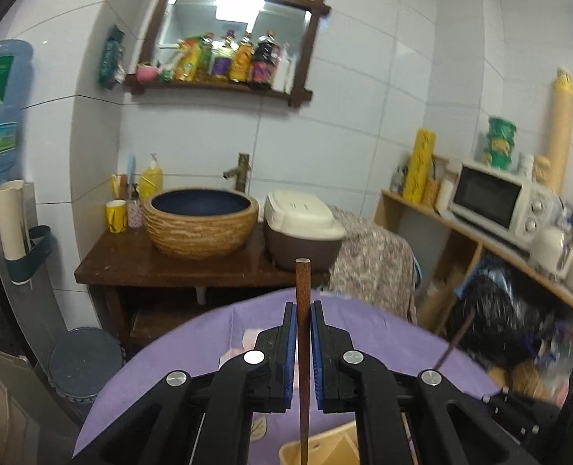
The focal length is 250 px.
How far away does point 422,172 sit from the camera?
3.415ft

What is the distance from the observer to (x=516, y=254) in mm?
594

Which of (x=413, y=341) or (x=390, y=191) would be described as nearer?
(x=413, y=341)

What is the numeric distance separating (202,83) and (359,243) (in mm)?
807

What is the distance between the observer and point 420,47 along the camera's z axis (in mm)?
979

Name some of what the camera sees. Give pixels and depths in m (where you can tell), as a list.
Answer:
- cream plastic basket [291,462]
- chopstick [302,351]: 0.115 m

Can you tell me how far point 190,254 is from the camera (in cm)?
67.1

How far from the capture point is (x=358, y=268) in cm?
79.6

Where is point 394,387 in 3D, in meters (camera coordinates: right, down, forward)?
(0.031, 0.045, 0.058)

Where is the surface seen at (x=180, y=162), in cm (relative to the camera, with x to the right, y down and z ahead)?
(-43.7, -28.8, 94.5)

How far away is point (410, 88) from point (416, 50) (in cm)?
26.2

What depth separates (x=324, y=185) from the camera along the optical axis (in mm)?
1174

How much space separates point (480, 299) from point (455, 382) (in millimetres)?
423

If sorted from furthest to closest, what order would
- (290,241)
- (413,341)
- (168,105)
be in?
(168,105) → (290,241) → (413,341)

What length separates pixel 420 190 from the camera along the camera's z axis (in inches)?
42.19

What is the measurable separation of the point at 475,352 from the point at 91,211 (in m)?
1.399

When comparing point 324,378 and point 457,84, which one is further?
point 457,84

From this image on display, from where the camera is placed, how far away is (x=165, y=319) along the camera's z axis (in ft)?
2.611
